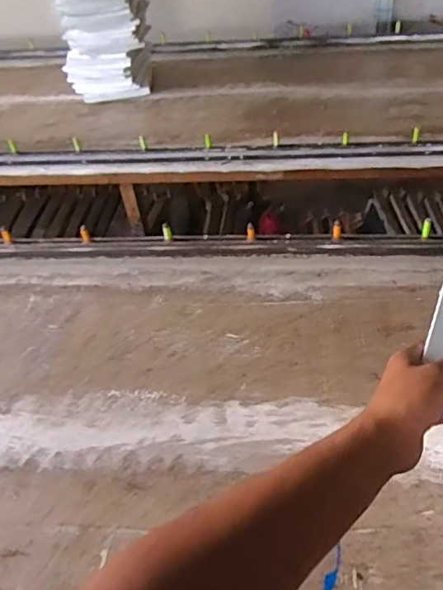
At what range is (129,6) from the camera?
140.1 centimetres

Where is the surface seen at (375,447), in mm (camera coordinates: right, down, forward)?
(121, 118, 410)

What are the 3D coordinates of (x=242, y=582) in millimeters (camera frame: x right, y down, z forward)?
(14, 183, 356)

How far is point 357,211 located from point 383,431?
1527mm

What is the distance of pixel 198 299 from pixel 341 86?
932 mm

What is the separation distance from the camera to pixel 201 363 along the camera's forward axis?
94.1 cm

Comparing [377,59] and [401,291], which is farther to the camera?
[377,59]

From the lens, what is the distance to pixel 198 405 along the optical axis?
2.917ft

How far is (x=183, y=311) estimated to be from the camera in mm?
1023

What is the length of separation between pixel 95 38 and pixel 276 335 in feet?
3.503

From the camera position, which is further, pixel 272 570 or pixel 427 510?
pixel 427 510

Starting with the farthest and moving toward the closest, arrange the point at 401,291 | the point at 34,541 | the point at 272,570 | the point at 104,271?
the point at 104,271
the point at 401,291
the point at 34,541
the point at 272,570

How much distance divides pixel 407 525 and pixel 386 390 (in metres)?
0.369

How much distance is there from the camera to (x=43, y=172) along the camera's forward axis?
1406 millimetres

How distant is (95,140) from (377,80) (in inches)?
35.02

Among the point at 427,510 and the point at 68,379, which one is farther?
the point at 68,379

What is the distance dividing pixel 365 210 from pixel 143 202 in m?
0.810

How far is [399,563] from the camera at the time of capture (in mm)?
681

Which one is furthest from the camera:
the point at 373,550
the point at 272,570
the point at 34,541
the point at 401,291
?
the point at 401,291

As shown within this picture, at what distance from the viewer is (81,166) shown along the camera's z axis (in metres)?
1.396

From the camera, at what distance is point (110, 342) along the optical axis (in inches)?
38.87

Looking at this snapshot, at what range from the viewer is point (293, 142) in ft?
4.319

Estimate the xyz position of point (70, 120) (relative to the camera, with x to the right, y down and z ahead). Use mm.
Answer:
(-461, -537, 1574)
